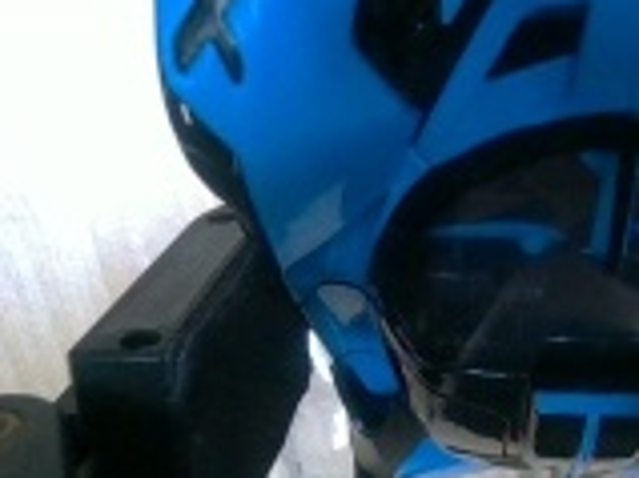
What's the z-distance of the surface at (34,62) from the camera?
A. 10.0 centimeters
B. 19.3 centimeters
B
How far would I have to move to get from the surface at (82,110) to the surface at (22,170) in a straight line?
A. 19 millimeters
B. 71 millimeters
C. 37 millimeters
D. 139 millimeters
A
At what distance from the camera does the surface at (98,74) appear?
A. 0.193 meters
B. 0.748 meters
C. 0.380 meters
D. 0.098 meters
A
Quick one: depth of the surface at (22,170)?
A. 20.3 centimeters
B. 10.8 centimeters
A
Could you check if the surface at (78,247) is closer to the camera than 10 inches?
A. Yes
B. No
A
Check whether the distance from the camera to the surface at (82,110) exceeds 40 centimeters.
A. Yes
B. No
B
